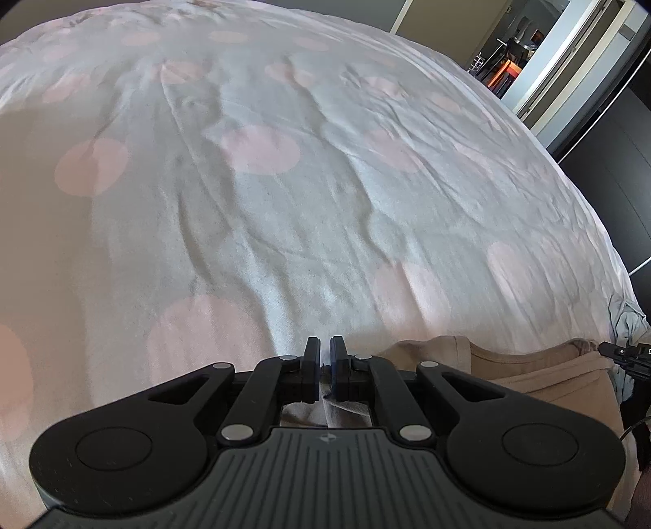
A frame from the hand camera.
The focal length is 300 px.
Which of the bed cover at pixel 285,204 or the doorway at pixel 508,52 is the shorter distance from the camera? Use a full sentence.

In the comparison between the bed cover at pixel 285,204 and the doorway at pixel 508,52, the closer to the camera is the bed cover.

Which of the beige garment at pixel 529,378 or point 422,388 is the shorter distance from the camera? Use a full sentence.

In the comparison between the beige garment at pixel 529,378 and point 422,388, the closer to the camera is point 422,388.

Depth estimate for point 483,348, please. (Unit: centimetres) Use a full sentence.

The camera is separated from point 483,348 by 21.6 cm.

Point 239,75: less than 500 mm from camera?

Yep.

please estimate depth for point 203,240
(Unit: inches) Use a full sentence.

The z-distance from the camera to point 203,240 is 7.4 in.

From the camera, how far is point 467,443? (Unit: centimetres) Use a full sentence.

The estimated depth of point 467,443 from the camera is 5.3 cm.

